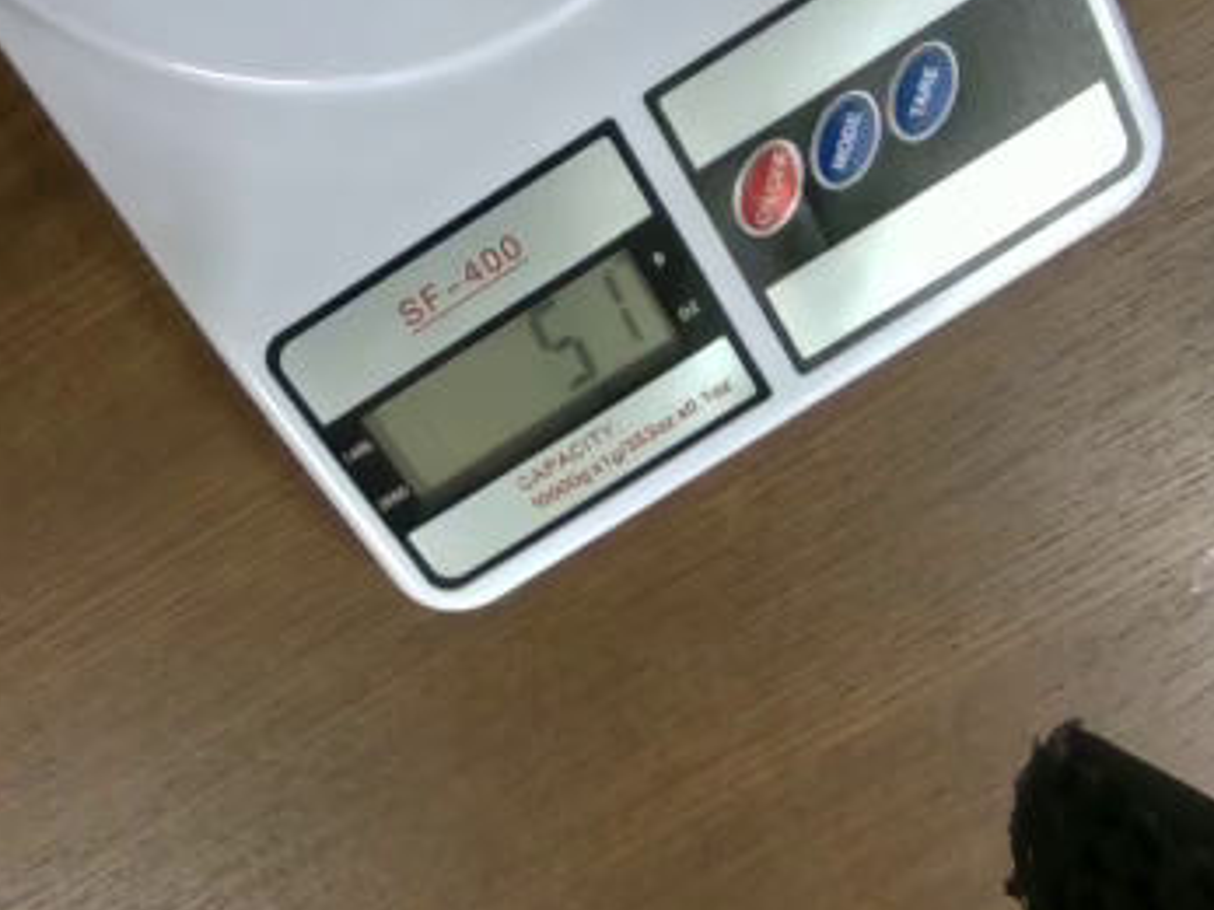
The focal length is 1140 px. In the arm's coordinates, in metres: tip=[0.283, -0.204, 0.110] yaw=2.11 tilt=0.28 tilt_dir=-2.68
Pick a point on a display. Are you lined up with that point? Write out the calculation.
Display: at (530, 376)
Spot straight below the gripper: (488, 469)
Gap right in the image ≈ 0.007 m
Gap up in the image ≈ 0.016 m
Image right, in the arm's axes = (cos(yaw), sin(yaw)) = (cos(2.11), sin(2.11)) = (-0.513, 0.858)
Image up, in the arm's axes = (-sin(yaw), cos(yaw)) = (-0.858, -0.513)
Move = gap right × image right + gap up × image up = 0.007 × (-0.513, 0.858) + 0.016 × (-0.858, -0.513) = (-0.017, -0.002) m
New position = tip + move = (0.283, -0.204) + (-0.017, -0.002) = (0.266, -0.206) m
Distance to move = √((-0.017)² + (-0.002)²) = 0.017 m
Lined up (within 0.02 m)? 0.017 < 0.02, so yes
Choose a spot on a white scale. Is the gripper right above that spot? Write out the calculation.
White scale: at (579, 138)
Spot straight below the gripper: (488, 469)
Gap right in the image ≈ 0.015 m
Gap up in the image ≈ 0.055 m
Image right, in the arm's axes = (cos(yaw), sin(yaw)) = (cos(2.11), sin(2.11)) = (-0.513, 0.858)
Image up, in the arm's axes = (-sin(yaw), cos(yaw)) = (-0.858, -0.513)
Move = gap right × image right + gap up × image up = 0.015 × (-0.513, 0.858) + 0.055 × (-0.858, -0.513) = (-0.055, -0.015) m
New position = tip + move = (0.283, -0.204) + (-0.055, -0.015) = (0.228, -0.219) m
Distance to move = √((-0.055)² + (-0.015)²) = 0.057 m
Lined up (within 0.02 m)? 0.057 ≥ 0.02, so no
